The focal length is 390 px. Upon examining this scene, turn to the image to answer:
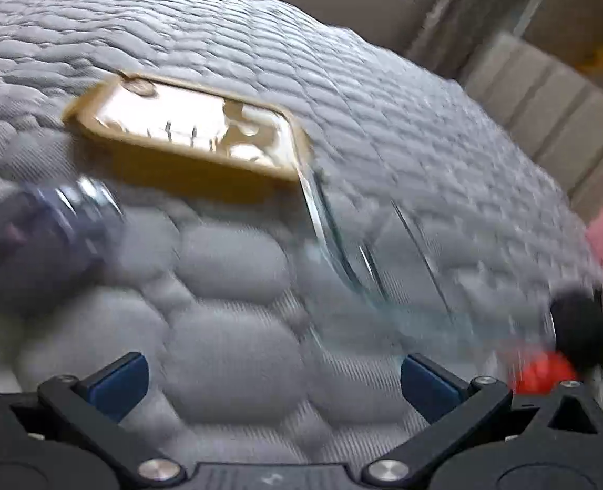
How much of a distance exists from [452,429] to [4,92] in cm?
39.7

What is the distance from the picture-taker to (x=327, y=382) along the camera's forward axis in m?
0.178

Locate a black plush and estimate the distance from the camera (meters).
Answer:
[580,325], 0.261 meters

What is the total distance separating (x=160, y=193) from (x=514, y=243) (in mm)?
334

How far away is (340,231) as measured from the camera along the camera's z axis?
0.892 feet

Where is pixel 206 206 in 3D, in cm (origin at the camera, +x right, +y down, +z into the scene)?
(-5.9, -2.5, 24.1)

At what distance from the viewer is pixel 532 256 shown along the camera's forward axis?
0.357 meters

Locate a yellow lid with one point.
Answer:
[188,135]

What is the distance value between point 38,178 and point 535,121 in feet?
4.112

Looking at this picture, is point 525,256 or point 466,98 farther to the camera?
point 466,98

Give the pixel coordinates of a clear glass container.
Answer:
[377, 272]

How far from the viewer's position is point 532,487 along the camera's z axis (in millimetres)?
48

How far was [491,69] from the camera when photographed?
122.3 cm

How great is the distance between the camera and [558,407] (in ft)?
0.241

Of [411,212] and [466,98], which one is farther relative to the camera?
[466,98]

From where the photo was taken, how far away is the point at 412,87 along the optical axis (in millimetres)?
677

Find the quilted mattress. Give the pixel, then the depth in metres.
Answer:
(230, 319), 0.185 metres

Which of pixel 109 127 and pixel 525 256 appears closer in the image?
pixel 109 127

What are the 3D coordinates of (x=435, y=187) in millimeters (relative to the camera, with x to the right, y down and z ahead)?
(136, -59, 378)

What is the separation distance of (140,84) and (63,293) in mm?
225

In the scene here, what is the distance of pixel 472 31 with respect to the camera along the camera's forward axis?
1.835 meters
